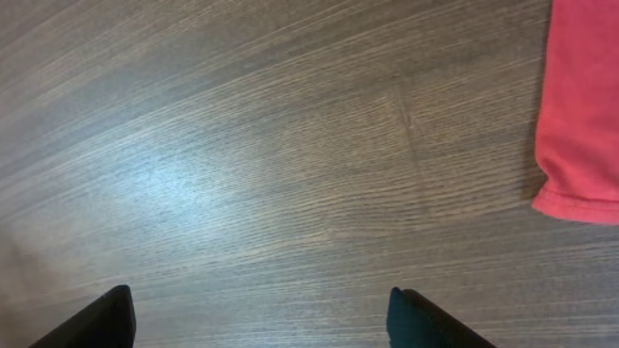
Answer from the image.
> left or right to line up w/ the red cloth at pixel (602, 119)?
Right.
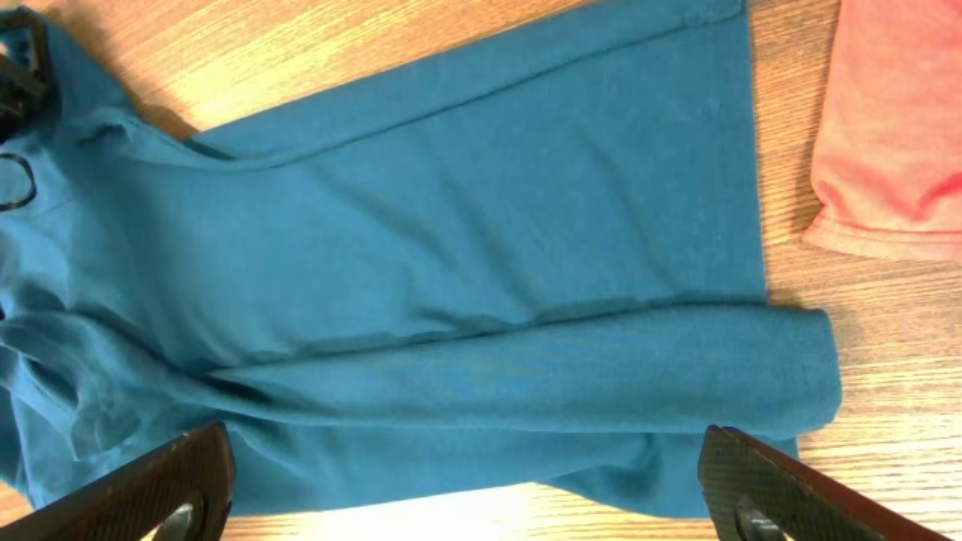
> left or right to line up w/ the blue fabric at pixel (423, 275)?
Left.
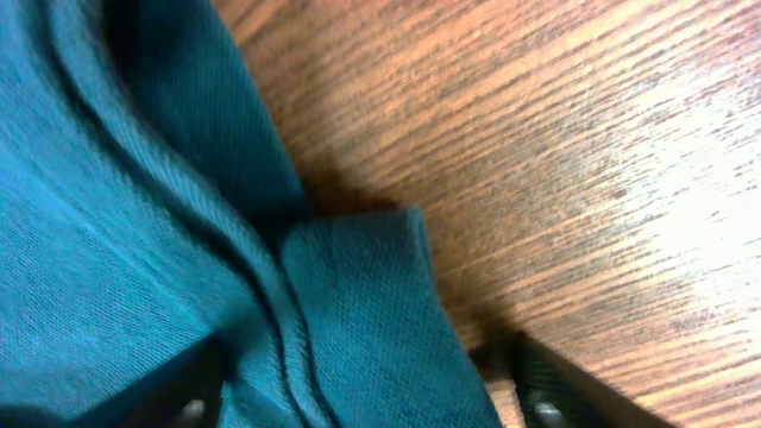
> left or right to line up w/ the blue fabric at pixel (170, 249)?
Left.
